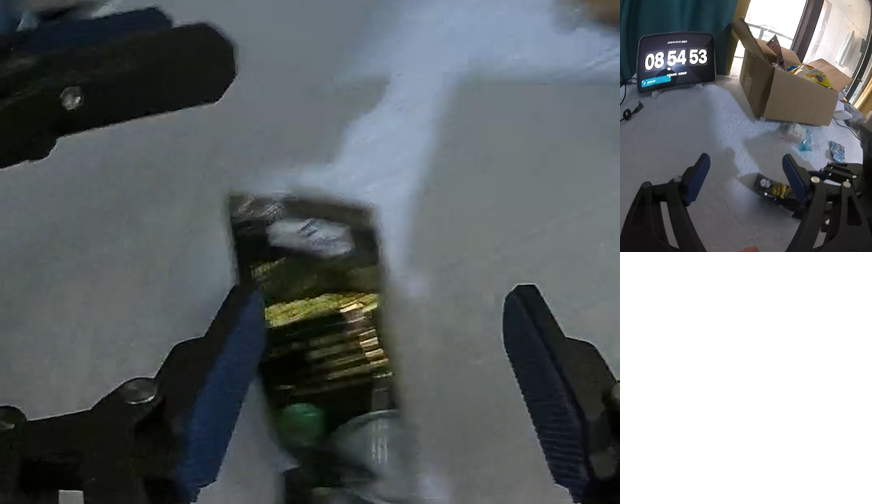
Quick one: the spot at pixel x=192, y=84 nearer the lens than the spot at pixel x=259, y=218? True or false?
True
What is the depth value of the spot at pixel x=585, y=299 in millimeters? No need to be exact. Say it as you would aloud.
One hundred thirty-six millimetres
farther from camera: the spot at pixel x=540, y=40 than the spot at pixel x=327, y=26? True or false?
False
Tell me the distance from the viewpoint to the spot at pixel x=313, y=231. Measure in millimeters. No need to be exact. Say it as you would aloud.
One hundred fifty-seven millimetres
